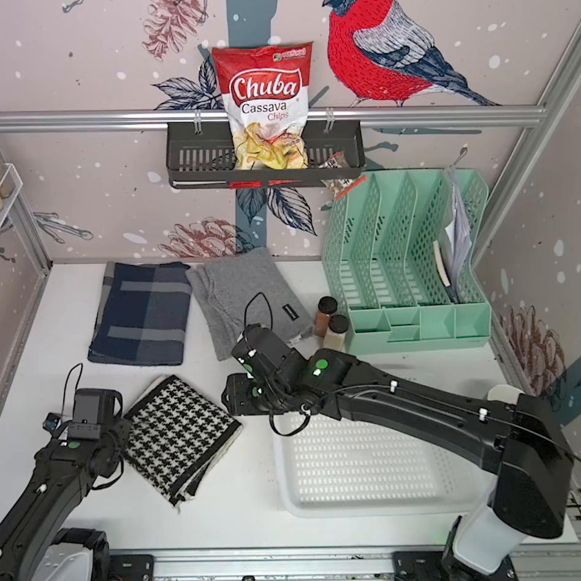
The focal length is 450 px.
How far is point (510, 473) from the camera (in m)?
0.422
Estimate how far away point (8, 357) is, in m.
1.101
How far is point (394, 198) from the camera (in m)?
1.097
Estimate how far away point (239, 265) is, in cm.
117.8
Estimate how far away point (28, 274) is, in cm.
123.4
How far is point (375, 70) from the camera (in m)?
0.920
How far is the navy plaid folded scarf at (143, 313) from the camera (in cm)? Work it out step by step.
Endpoints: (98, 309), (188, 317)
True span ≈ 22.8 cm
Span in the image = sqrt((188 - 98)^2 + (317 - 309)^2) = 90 px
Distance from the camera = focal length * true span / span in the image = 450 * 22.8 / 90 = 114.0 cm
